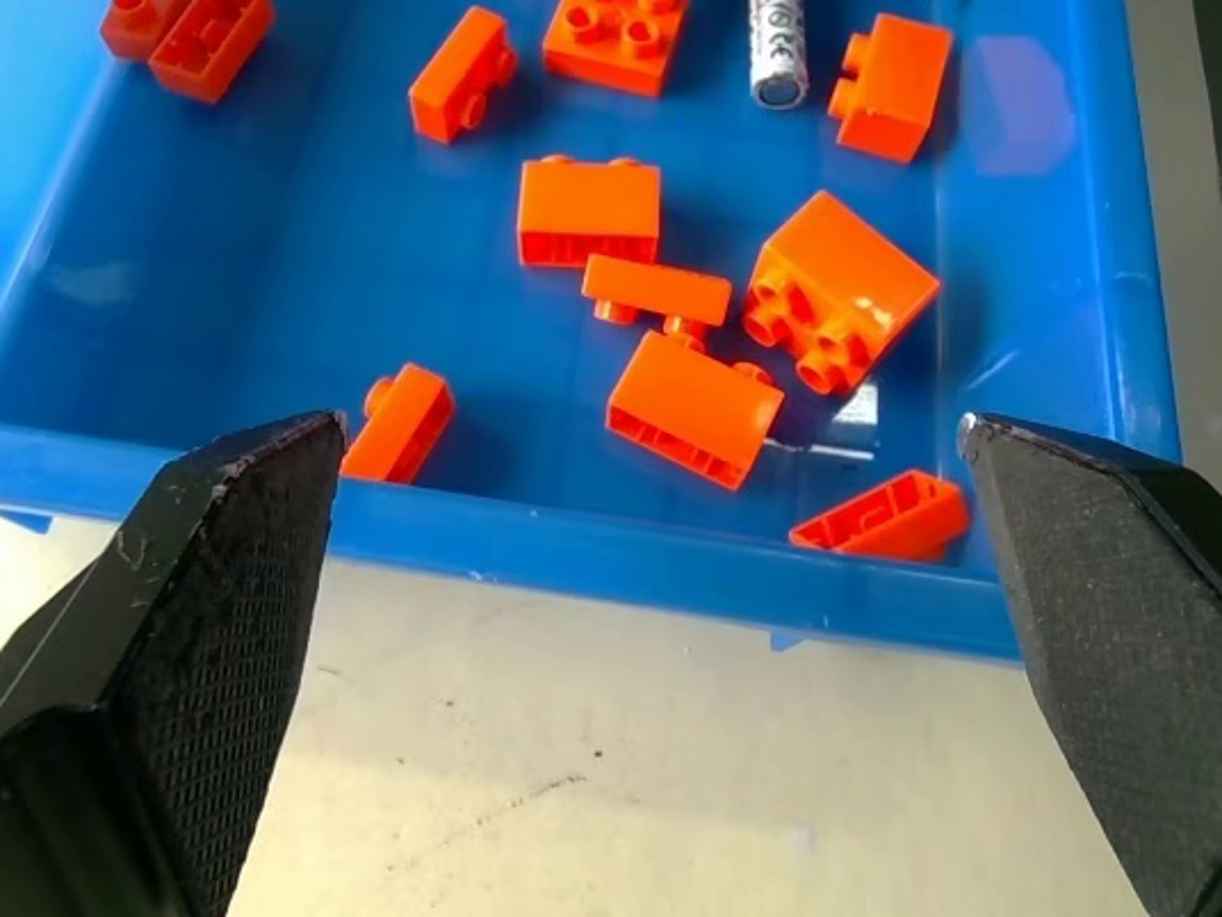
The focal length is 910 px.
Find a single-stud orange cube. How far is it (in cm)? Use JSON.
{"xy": [475, 60], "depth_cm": 20.7}
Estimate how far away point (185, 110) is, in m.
0.21
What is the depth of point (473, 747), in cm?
16.9
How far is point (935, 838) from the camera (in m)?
0.16
